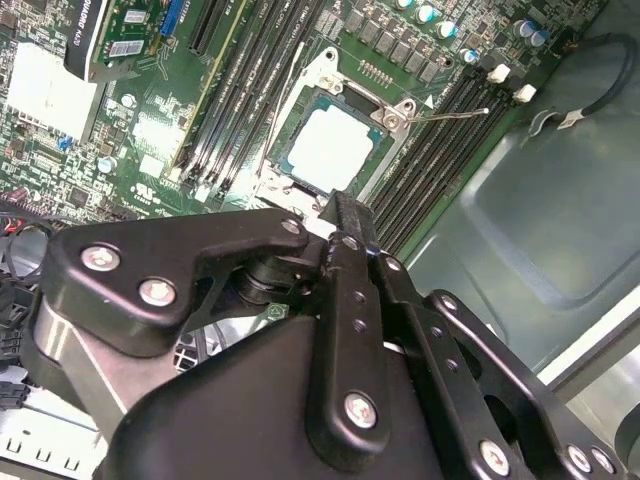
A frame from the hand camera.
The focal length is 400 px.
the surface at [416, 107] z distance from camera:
9.7in
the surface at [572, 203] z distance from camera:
7.3in
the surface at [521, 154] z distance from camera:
9.4in
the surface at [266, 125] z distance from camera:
9.8in
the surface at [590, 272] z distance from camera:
6.3in
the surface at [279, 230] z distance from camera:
4.3in
